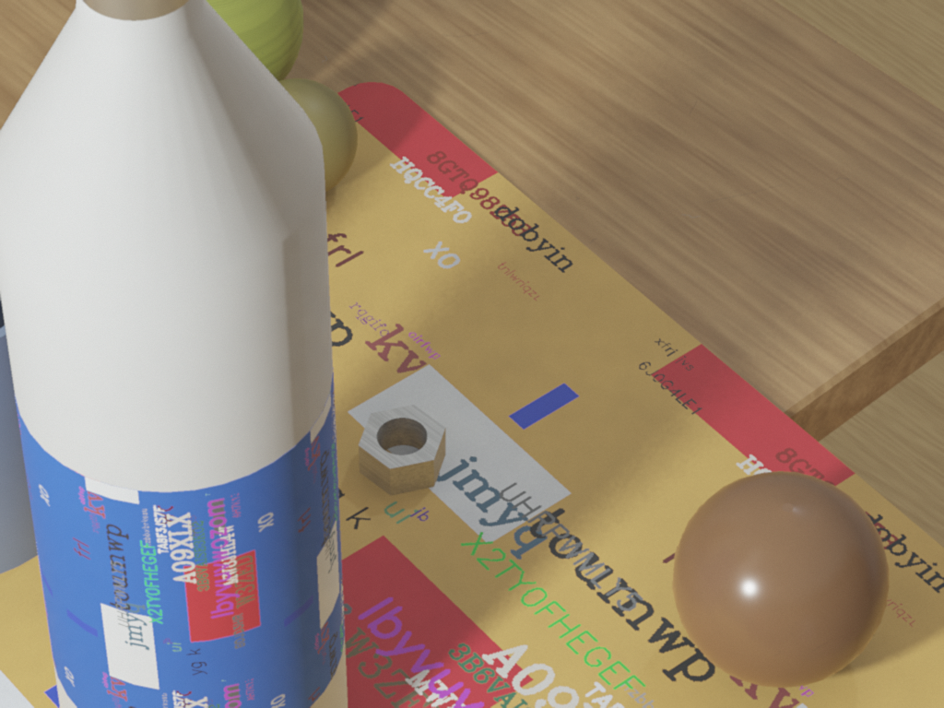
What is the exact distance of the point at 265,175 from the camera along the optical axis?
33.36 inches

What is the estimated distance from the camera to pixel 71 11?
4.183ft

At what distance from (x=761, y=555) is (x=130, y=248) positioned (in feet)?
0.833

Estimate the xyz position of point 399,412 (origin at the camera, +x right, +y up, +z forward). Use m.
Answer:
(-0.024, -0.019, 1.110)

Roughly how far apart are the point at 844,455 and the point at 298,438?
1.500m

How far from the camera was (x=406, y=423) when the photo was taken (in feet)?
3.642

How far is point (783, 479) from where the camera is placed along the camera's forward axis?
1022 millimetres

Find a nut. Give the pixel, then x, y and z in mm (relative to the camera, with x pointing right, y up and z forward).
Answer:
[397,433], at (-25, -27, 1114)

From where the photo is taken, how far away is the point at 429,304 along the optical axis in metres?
1.164

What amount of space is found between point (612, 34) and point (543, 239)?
0.116m

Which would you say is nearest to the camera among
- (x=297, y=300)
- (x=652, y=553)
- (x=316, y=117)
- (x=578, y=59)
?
(x=297, y=300)

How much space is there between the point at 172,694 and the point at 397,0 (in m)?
0.399

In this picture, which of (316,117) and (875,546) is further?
(316,117)

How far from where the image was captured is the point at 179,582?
3.031 feet

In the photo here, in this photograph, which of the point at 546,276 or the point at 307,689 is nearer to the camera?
the point at 307,689

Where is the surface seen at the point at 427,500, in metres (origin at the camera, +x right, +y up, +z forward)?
(-0.015, -0.048, 1.101)

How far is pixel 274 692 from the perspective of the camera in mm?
972

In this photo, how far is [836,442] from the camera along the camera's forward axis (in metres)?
2.383
